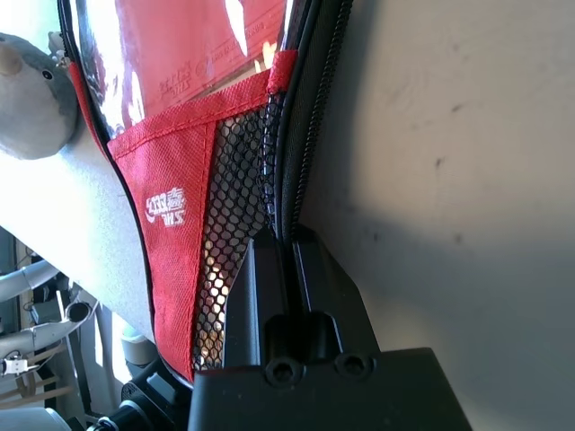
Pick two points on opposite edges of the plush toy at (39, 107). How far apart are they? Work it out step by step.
True size ≈ 8.0 cm
Endpoints: (39, 49), (39, 157)
Size in pixels = 157 − 49 = 108 px
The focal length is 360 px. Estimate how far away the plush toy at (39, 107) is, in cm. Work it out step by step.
Distance from the camera = focal length × true size / size in pixels = 360 × 8.0 / 108 = 26.7 cm
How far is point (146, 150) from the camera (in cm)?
17.5
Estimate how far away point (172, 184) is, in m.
0.16
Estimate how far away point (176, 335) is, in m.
0.17
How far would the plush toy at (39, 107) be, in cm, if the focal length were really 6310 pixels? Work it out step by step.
Distance from the camera = focal length × true size / size in pixels = 6310 × 8.0 / 108 = 467.4 cm
